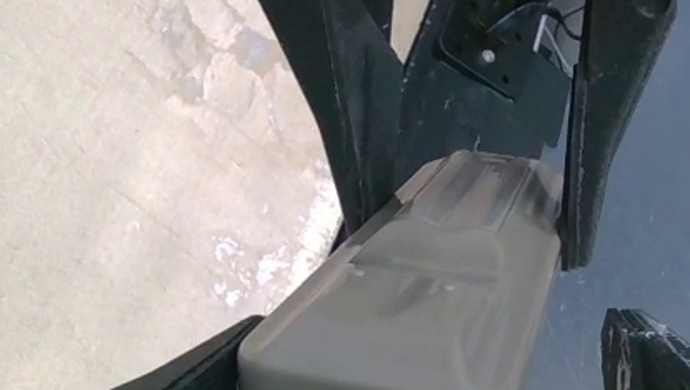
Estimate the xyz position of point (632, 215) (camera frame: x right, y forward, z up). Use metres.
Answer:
(0.218, 0.515, -0.016)

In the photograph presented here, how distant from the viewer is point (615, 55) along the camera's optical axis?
13.7 centimetres

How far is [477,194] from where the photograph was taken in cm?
17.4

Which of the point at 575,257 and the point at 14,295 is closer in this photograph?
the point at 575,257

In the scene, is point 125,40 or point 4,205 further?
point 125,40

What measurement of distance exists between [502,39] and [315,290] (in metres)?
0.404

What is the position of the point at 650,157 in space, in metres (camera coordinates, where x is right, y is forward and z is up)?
(0.245, 0.542, 0.030)

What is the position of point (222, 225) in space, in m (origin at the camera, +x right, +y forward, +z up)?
(-0.061, 0.390, -0.016)

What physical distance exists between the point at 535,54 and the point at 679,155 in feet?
0.534

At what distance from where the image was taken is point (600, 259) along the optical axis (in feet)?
1.604

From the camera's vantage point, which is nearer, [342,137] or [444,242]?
[444,242]

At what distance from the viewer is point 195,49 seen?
411 millimetres

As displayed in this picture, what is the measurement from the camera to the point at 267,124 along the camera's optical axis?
16.42 inches

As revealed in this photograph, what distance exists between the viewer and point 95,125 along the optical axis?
0.378 meters

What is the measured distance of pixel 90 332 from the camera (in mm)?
351

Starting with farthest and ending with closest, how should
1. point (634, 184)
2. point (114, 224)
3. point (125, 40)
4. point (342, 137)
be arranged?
point (634, 184) → point (125, 40) → point (114, 224) → point (342, 137)

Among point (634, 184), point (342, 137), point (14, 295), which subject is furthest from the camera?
point (634, 184)

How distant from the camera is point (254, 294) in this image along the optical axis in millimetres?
387

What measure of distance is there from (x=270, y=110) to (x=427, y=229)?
278mm

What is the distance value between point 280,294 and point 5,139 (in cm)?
14.6

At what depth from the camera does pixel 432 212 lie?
164 mm

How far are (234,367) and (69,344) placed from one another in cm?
25.0

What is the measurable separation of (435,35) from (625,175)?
18.4cm
